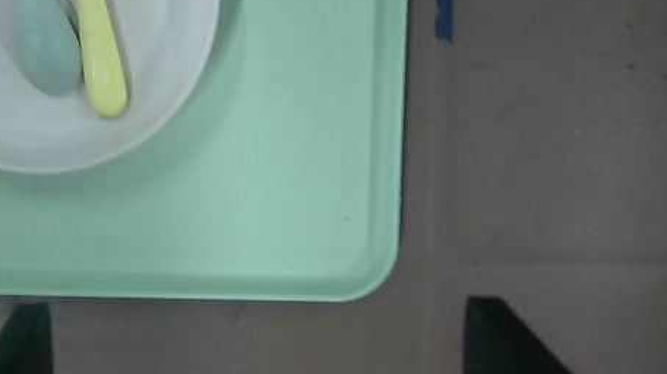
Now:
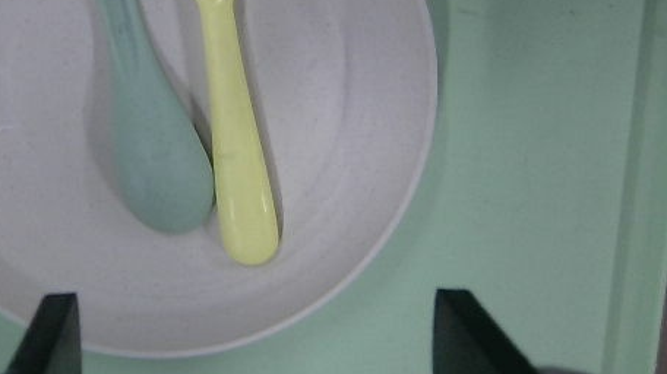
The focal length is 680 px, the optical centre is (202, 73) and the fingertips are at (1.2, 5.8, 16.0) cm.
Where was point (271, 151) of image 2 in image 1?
[122, 36]
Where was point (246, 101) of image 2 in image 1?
out of view
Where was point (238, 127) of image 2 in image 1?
[95, 16]
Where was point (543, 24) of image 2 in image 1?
out of view
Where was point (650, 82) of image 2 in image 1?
out of view
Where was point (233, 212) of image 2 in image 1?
[94, 77]
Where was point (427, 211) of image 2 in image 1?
[234, 82]
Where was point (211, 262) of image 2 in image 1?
[82, 115]
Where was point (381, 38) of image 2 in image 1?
out of view
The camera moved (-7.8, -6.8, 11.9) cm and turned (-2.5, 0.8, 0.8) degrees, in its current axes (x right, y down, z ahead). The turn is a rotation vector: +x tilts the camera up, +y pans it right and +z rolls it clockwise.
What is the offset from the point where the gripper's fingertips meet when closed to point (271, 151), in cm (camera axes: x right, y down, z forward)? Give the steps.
Same point in image 1: (122, 36)
Lens distortion: small
Without the rotation = (122, 36) rotated by (2.5, -0.8, -0.8) degrees = (111, 7)
Disparity in x = 111 - 271 = -160 px
Pixels from centre = 111 - 202 = -91 px
Depth = (focal length · move right - pixels from centre · move ahead) / disparity = (680 · (-7.8) - (-91) · 11.9) / (-160) = (-5304 - (-1082.9)) / (-160) = -4221.1 / (-160) = 26.4 cm
Right of the camera = (x - centre x) · depth / focal length = (271 - 202) · 26.4 / 680 = 2.7 cm
Down from the camera = (y - centre y) · depth / focal length = (151 - 73) · 26.4 / 680 = 3.0 cm
Offset = (right, down, depth) - fingertips = (2.7, 3.0, 26.4) - (1.2, 5.8, 16.0) = (1.5, -2.8, 10.4) cm
Is that point where the fingertips would close? no
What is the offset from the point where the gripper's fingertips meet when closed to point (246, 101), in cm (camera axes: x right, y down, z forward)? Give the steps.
Same point in image 1: out of view, so can't triangulate
Depth ≈ 25.2 cm
Right of the camera = (x - centre x) · depth / focal length = (246 - 202) · 25.2 / 680 = 1.6 cm
Down from the camera = (y - centre y) · depth / focal length = (101 - 73) · 25.2 / 680 = 1.0 cm
Offset = (right, down, depth) - fingertips = (1.6, 1.0, 25.2) - (1.2, 5.8, 16.0) = (0.4, -4.8, 9.2) cm
Is that point where the fingertips would close? no
